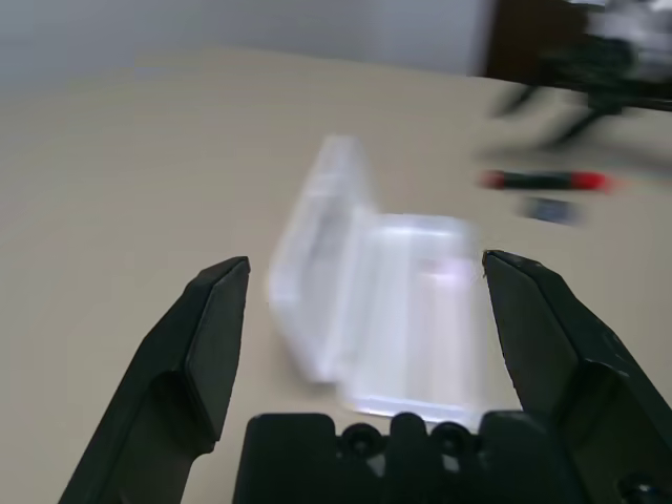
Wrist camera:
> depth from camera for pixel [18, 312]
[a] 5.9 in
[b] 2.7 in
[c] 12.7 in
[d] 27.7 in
[c] 12.7 in
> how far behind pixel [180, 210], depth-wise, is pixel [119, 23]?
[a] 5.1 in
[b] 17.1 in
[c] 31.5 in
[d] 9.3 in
[b] 17.1 in
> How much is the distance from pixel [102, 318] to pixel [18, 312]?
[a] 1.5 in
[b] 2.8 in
[b] 2.8 in
